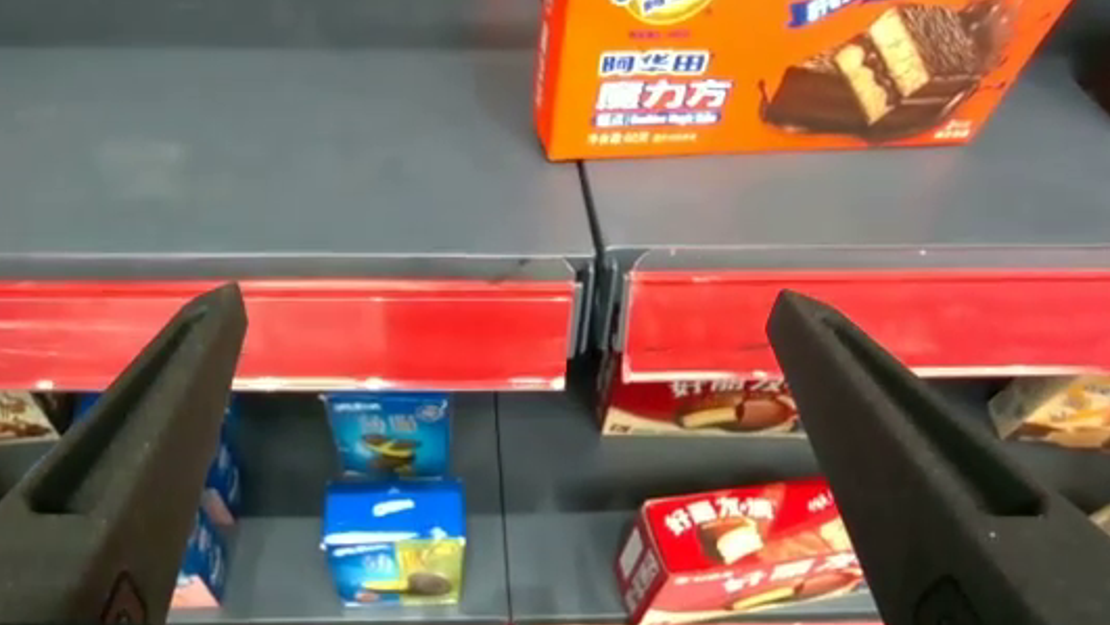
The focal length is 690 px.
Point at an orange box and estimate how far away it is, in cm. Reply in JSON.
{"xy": [713, 51], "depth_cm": 23.5}
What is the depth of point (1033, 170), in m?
0.263
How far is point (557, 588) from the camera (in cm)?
61.1
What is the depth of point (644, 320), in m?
0.240
